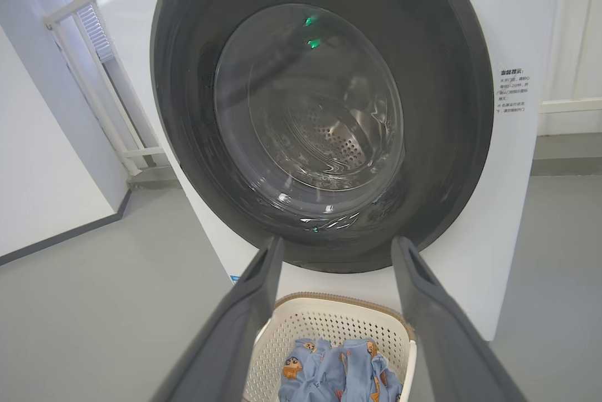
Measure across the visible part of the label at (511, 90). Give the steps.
Real size ≈ 4.3 cm
Endpoints: (510, 112), (513, 69)
Apparent size = √((513 - 510)² + (112 - 69)²) = 43 px
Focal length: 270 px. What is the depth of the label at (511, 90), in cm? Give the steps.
Depth = focal length · real size / apparent size = 270 · 4.3 / 43 = 27.0 cm
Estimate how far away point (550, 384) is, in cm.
41.5
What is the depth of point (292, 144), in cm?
43.1
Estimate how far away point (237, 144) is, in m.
0.433
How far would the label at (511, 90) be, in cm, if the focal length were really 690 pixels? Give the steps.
Depth = focal length · real size / apparent size = 690 · 4.3 / 43 = 69.0 cm
